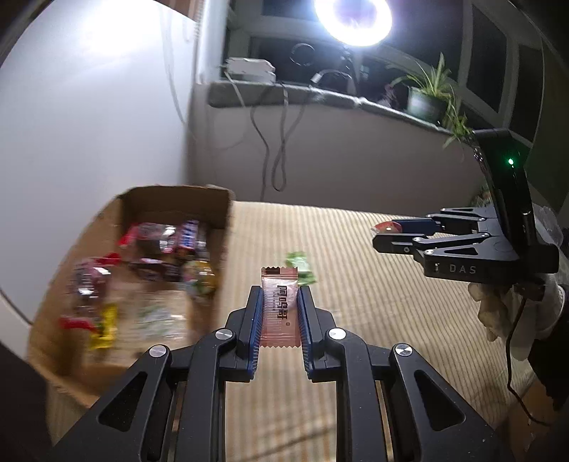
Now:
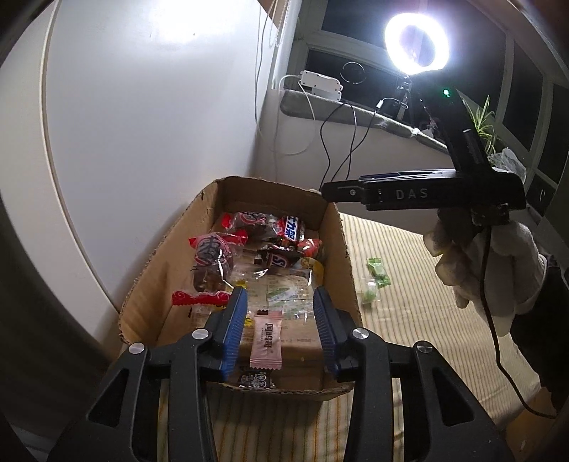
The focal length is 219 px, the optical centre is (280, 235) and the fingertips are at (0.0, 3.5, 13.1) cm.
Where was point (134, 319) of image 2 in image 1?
[41, 343]
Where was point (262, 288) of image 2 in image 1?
[134, 310]
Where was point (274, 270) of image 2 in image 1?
[151, 287]
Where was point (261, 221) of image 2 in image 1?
[154, 234]
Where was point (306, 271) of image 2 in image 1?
[187, 284]
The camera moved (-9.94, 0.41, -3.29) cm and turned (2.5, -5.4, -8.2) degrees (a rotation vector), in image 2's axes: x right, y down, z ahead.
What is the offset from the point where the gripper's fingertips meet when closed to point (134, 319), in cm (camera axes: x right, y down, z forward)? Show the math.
In image 1: (41, 343)
Lens distortion: too large to triangulate
Depth by eye ≈ 12.7 cm
Right of the camera ≈ -10.8 cm
Down from the camera ≈ 6.3 cm
From the fingertips = (right, down, depth) - fingertips = (-10.8, 6.3, 12.7) - (0.0, 3.5, 13.1) = (-10.8, 2.8, -0.4) cm
Between the fingers? no
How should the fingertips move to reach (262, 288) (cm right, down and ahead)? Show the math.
In image 1: (134, 310)
Lens distortion: too large to triangulate
Depth by eye ≈ 18.9 cm
Right of the camera = (x - centre x) * depth / focal length = (262 - 280) * 18.9 / 219 = -1.6 cm
Down from the camera = (y - centre y) * depth / focal length = (288 - 235) * 18.9 / 219 = 4.6 cm
From the fingertips = (right, down, depth) - fingertips = (-1.6, 4.6, 18.9) - (0.0, 3.5, 13.1) = (-1.6, 1.1, 5.8) cm
Between the fingers? no
